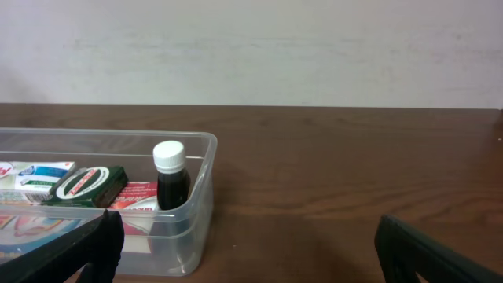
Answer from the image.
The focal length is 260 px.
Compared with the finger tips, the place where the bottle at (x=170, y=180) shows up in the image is higher.
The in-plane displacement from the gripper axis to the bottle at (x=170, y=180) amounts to 75 millimetres left and 64 millimetres down.
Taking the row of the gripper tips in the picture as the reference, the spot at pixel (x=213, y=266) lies below it.
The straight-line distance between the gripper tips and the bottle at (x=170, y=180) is 166 millimetres.
